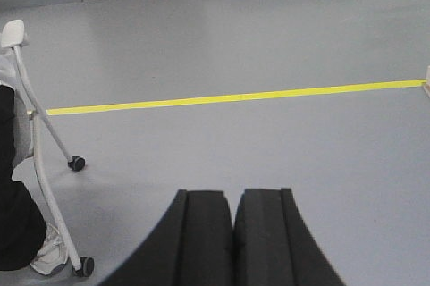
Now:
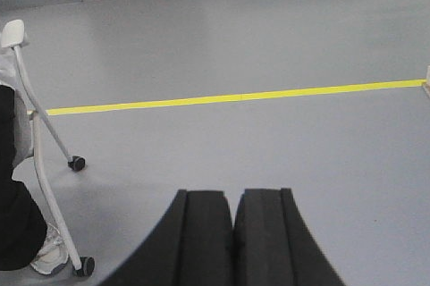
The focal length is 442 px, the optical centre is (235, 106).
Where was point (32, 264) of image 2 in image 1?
[32, 265]
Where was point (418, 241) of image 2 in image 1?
[418, 242]
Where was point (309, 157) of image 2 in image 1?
[309, 157]
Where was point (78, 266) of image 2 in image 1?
[77, 267]
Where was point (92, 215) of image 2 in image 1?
[92, 215]
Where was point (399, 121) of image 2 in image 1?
[399, 121]
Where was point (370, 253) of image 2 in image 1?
[370, 253]
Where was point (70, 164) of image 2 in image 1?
[70, 164]
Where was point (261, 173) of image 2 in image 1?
[261, 174]
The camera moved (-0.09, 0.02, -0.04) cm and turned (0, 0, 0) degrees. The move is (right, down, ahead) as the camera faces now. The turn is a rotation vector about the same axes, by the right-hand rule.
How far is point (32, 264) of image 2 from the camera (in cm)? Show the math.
In image 1: (32, 265)
Lens distortion: small
Without the rotation = (32, 265) rotated by (0, 0, 0) degrees = (32, 265)
Parallax in y = 265 - 264 = 1 px, too small to triangulate
Depth by eye ~ 123.6 cm
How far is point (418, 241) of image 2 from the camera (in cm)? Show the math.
In image 1: (418, 242)
Lens distortion: small
Without the rotation = (418, 242) rotated by (0, 0, 0) degrees = (418, 242)
Parallax in y = 242 - 241 = 1 px, too small to triangulate
Depth by eye ~ 117.8 cm
